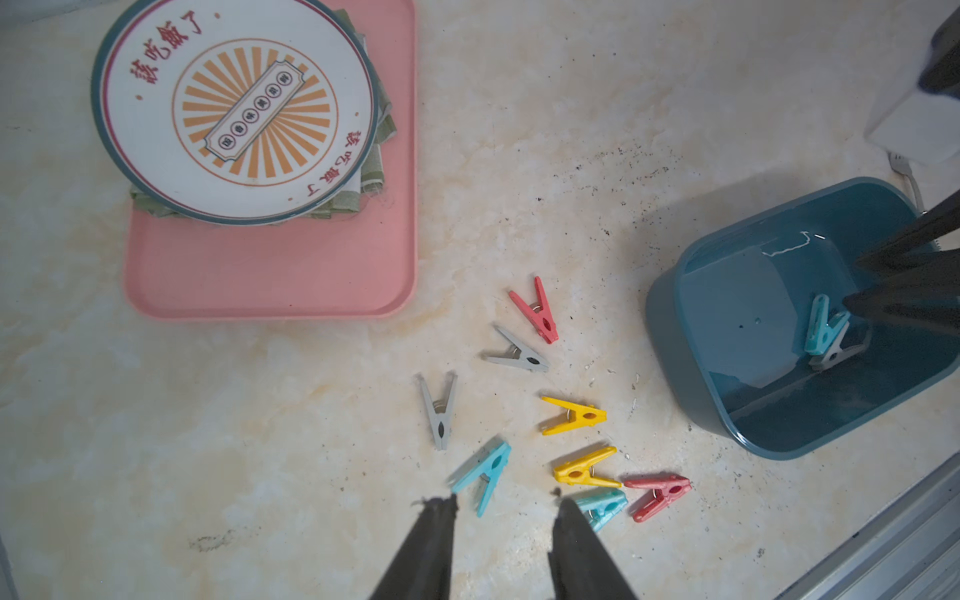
1. How far ahead of the fingertips is the teal-blue clothespin at pixel (816, 338), measured along the gripper's pointing direction?
Options: 205 millimeters | 415 millimeters | 841 millimeters
205 millimeters
2. How much do the fingers need to go left or right to get in line with the teal-blue clothespin at pixel (816, 338)?
Options: left 301 millimeters | right 301 millimeters
right 301 millimeters
